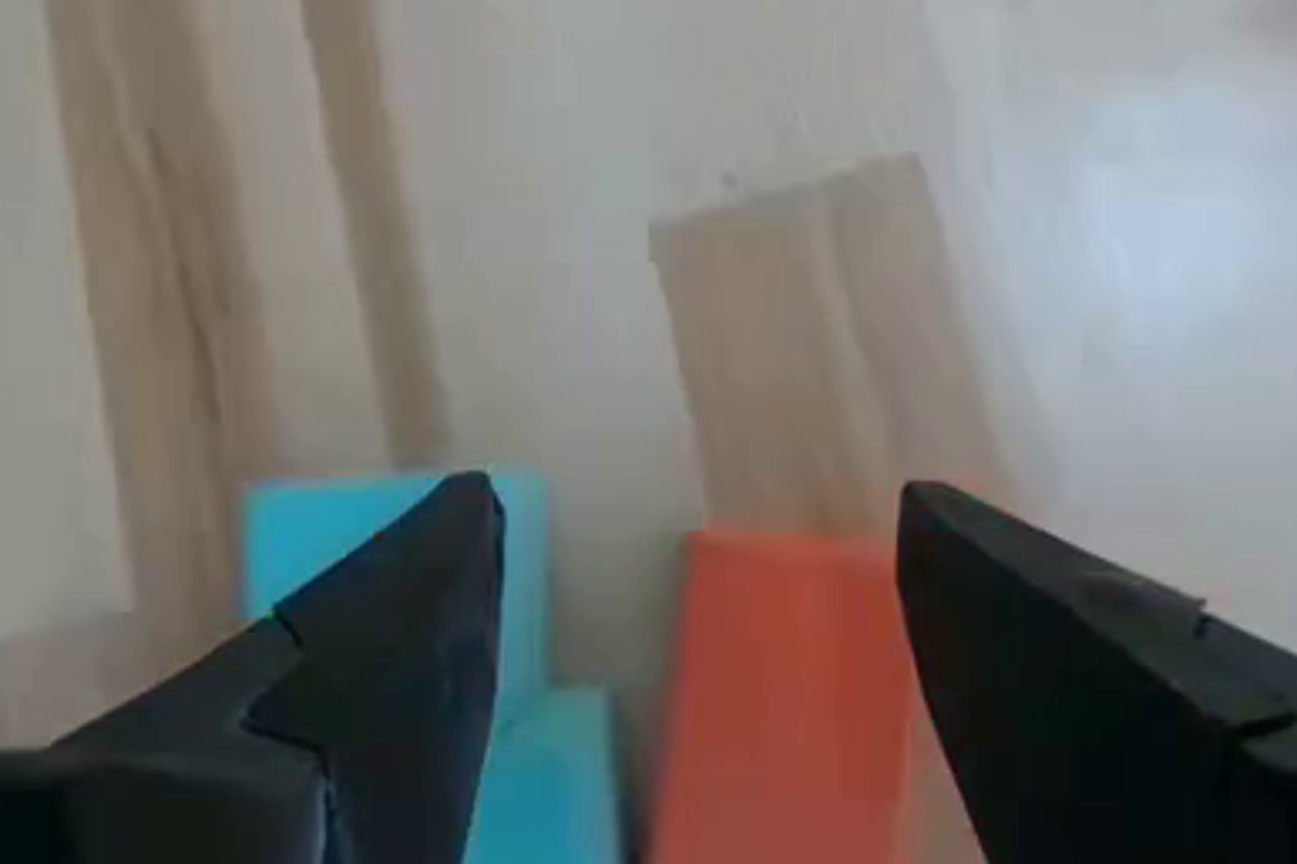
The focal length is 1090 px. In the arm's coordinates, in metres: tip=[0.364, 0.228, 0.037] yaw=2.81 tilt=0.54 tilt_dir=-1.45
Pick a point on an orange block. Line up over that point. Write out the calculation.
Orange block: pixel (774, 700)
Where the gripper would land: (752, 508)
Gap right in the picture ≈ 0.004 m
Gap up in the picture ≈ -0.022 m
Picture right, in the arm's axes = (cos(yaw), sin(yaw)) = (cos(2.81), sin(2.81)) = (-0.946, 0.326)
Picture up, in the arm's axes = (-sin(yaw), cos(yaw)) = (-0.326, -0.946)
Move = gap right × picture right + gap up × picture up = 0.004 × (-0.946, 0.326) + (-0.022) × (-0.326, -0.946) = (0.003, 0.022) m
Target = tip + move = (0.364, 0.228) + (0.003, 0.022) = (0.367, 0.250) m
Length of the move = √(0.003² + 0.022²) = 0.022 m
Already lined up (within 0.02 m)? 0.022 ≥ 0.02, so no
